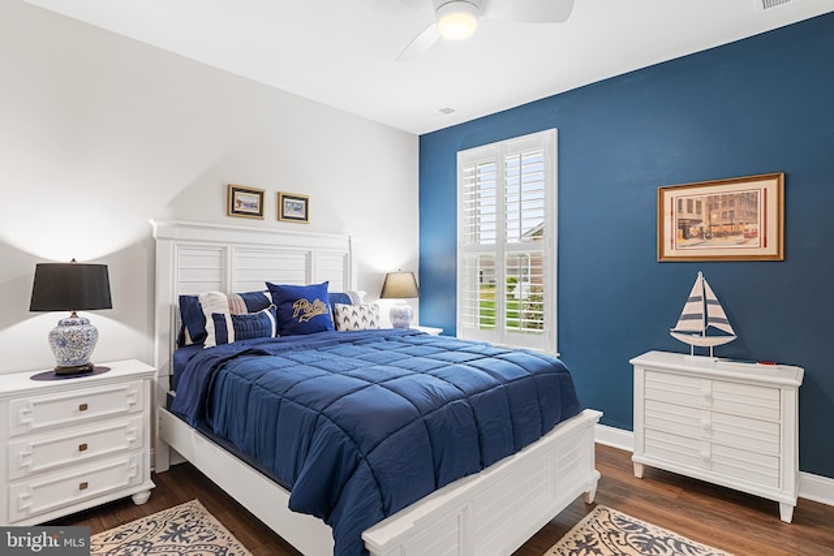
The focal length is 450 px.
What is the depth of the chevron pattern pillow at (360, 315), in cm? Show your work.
Opposite edges: (334, 318), (380, 317)
Actual size ≈ 36.6 cm
Size in the image = √((380 − 334)² + (318 − 317)²) = 46 px
Depth = focal length × actual size ÷ size in the image = 450 × 36.6 ÷ 46 = 358.0 cm
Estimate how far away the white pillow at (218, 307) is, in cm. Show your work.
Opposite edges: (210, 291), (217, 345)
Actual size ≈ 35.5 cm
Size in the image = √((217 − 210)² + (345 − 291)²) = 54 px
Depth = focal length × actual size ÷ size in the image = 450 × 35.5 ÷ 54 = 295.8 cm
